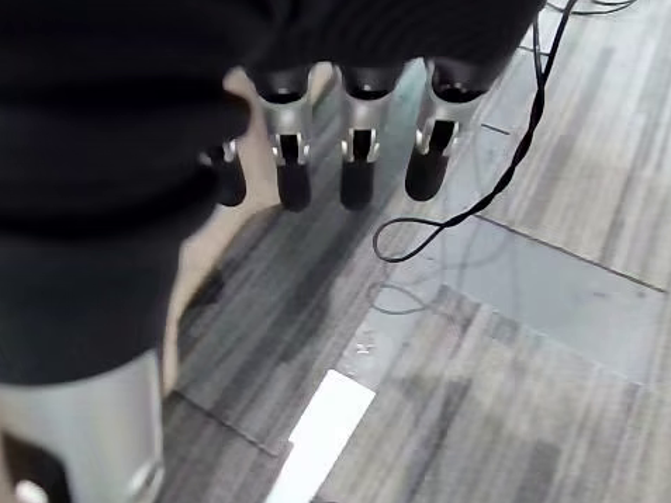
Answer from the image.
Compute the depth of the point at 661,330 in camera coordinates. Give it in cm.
About 61.2 centimeters.
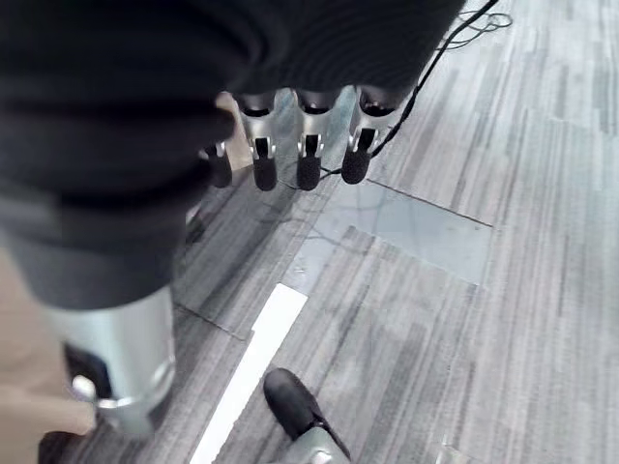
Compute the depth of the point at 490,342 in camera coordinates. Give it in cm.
About 59.2 centimeters.
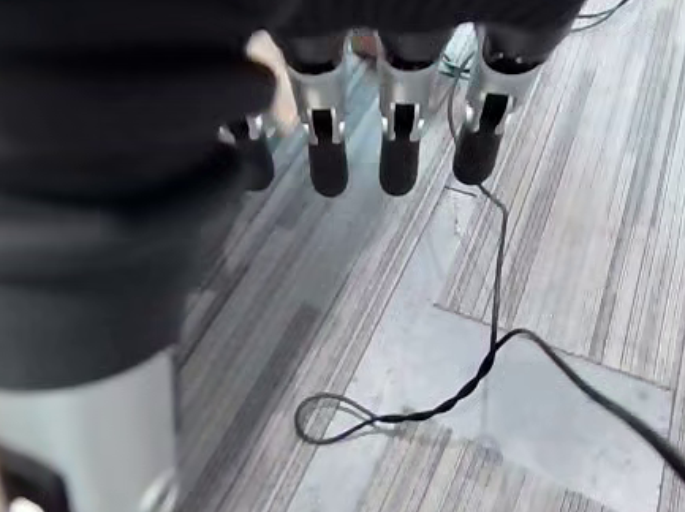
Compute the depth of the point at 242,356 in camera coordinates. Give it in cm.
About 68.2 centimeters.
